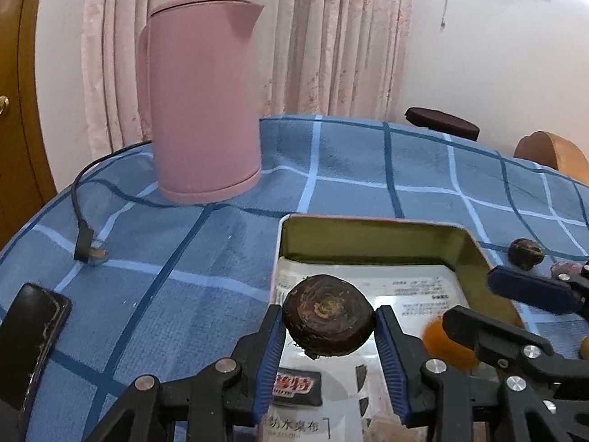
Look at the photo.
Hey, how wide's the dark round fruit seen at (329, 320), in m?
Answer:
About 0.037 m
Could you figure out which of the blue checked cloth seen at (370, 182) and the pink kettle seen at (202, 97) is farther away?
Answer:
The blue checked cloth
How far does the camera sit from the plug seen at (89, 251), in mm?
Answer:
About 183 mm
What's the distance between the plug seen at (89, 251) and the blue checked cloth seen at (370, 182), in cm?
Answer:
About 33.7 cm
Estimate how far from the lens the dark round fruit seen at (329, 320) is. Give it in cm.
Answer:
About 10.5 cm
